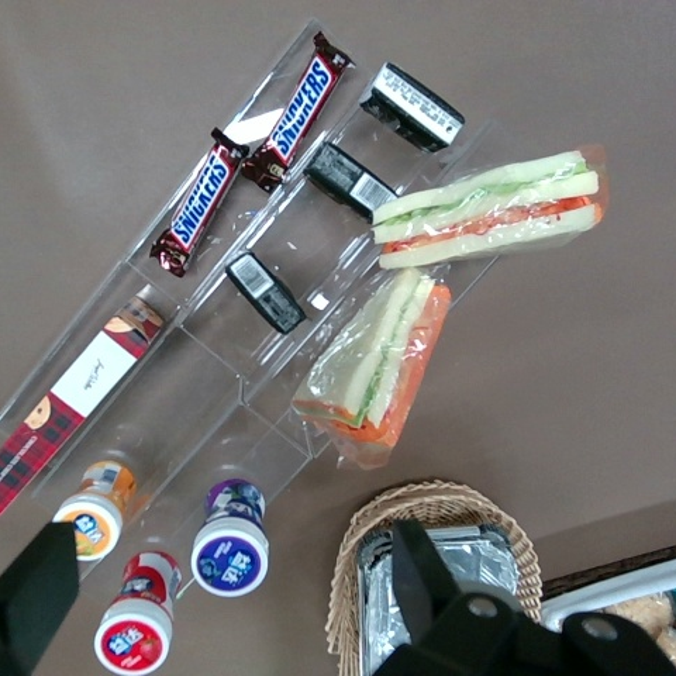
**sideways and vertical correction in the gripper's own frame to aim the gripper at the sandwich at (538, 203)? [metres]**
It's 0.171 m to the right and 0.113 m up in the gripper's frame.

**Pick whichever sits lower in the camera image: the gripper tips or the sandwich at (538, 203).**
The gripper tips are lower in the camera image.

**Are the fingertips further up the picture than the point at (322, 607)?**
Yes.

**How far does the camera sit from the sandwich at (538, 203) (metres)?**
It's 0.332 m away.

